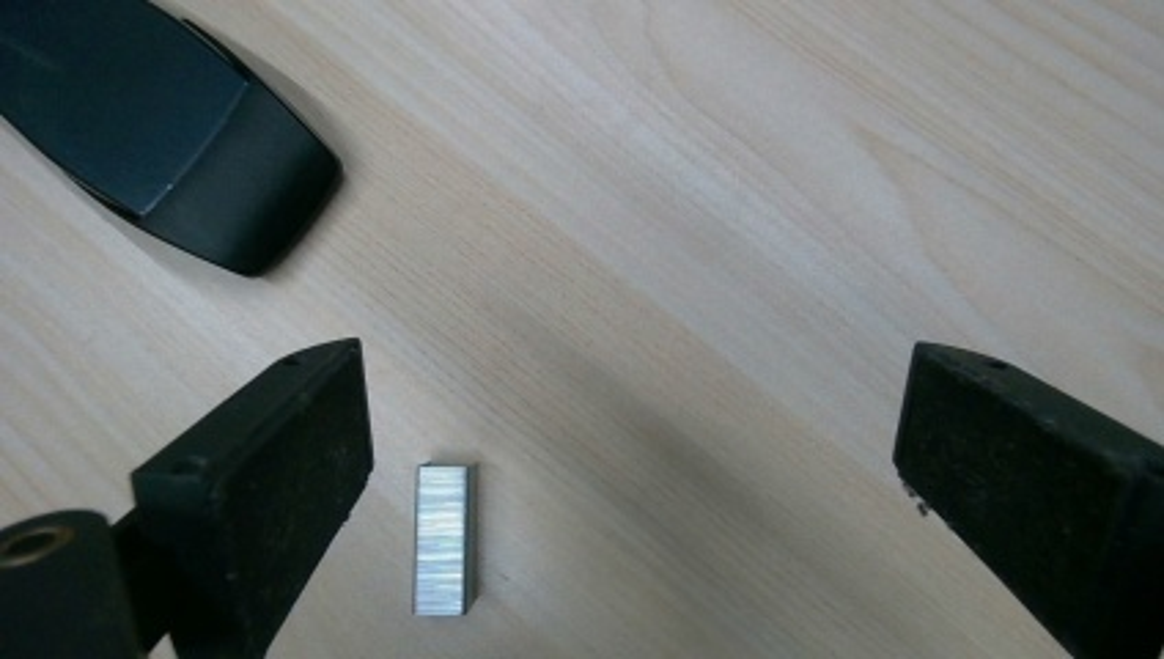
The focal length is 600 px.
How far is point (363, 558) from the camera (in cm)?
14.9
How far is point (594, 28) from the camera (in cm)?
16.3
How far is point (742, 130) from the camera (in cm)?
15.7
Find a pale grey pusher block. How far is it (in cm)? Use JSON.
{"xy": [443, 586], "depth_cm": 13.7}
